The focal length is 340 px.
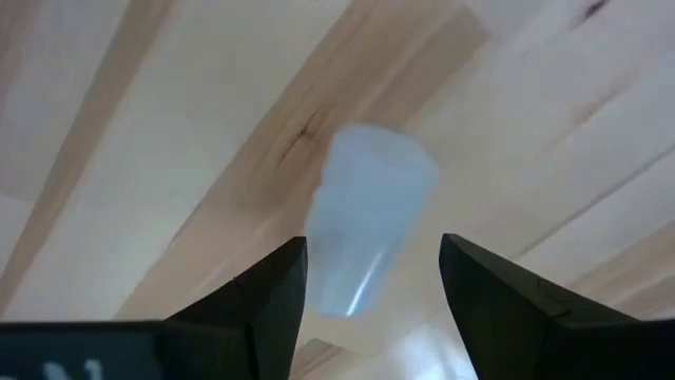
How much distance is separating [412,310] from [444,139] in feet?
0.348

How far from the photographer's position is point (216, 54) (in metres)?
0.098

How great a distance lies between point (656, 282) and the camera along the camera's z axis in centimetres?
19.4

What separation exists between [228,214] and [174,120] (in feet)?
0.137

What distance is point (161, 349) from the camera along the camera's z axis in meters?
0.036

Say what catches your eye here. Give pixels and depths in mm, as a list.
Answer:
- translucent pale blue bottle [366,221]: 130 mm

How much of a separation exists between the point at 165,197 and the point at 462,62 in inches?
4.48

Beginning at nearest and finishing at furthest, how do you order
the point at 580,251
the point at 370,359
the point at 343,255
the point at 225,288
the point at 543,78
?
1. the point at 225,288
2. the point at 543,78
3. the point at 343,255
4. the point at 580,251
5. the point at 370,359

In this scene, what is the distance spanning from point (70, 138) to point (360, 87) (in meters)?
0.095

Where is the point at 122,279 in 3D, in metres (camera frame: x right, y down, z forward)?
(-0.097, 0.039, 0.151)

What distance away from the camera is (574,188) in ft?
0.471

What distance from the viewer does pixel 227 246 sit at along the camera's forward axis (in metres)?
0.145

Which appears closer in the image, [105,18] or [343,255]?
[105,18]

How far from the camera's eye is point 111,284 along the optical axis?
0.152 meters

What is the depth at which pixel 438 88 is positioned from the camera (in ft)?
0.363

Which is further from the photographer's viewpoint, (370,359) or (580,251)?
(370,359)

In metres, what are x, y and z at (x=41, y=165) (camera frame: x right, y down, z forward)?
(-0.101, -0.009, 0.114)

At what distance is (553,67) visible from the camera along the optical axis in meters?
0.110
